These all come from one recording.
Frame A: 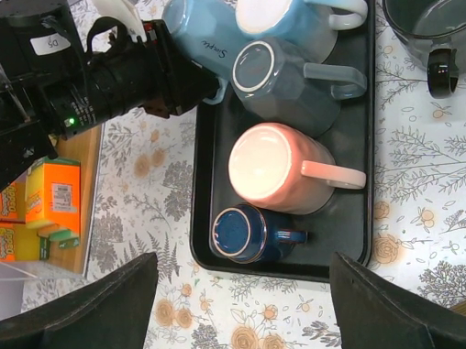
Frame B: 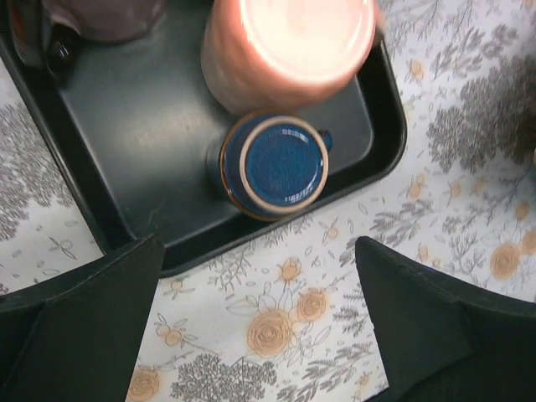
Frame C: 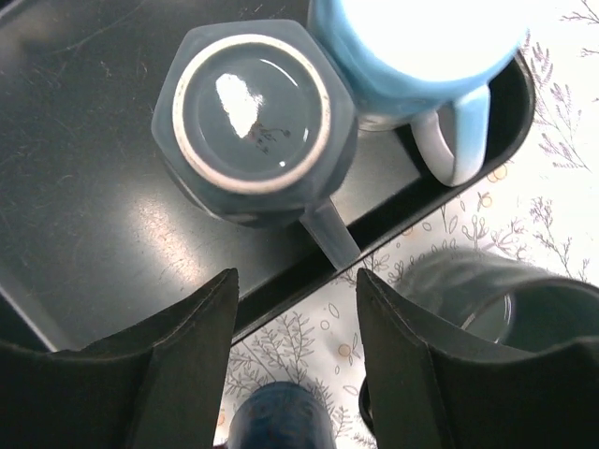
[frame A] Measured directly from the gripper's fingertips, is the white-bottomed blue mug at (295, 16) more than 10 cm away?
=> yes
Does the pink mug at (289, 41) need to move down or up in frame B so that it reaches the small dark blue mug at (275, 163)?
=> down
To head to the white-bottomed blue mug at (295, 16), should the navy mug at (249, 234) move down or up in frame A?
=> up
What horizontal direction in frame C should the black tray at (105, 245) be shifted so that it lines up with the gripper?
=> right
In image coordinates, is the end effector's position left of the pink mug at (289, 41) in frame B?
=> yes
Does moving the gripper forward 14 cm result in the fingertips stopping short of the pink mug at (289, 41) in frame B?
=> no
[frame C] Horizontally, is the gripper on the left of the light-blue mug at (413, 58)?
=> yes
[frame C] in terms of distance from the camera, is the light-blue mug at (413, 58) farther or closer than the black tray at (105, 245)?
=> closer
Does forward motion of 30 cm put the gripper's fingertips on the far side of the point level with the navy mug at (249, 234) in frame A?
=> yes
